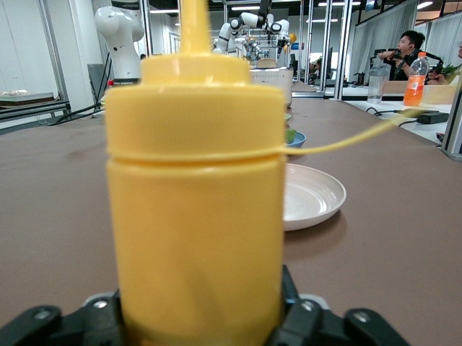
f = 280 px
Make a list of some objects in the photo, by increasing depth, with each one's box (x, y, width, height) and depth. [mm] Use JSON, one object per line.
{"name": "white plate", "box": [284, 164, 62, 67], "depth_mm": 385}
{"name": "blue bowl", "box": [287, 132, 19, 16], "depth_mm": 665}
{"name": "clear plastic bottle", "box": [404, 52, 25, 54], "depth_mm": 1460}

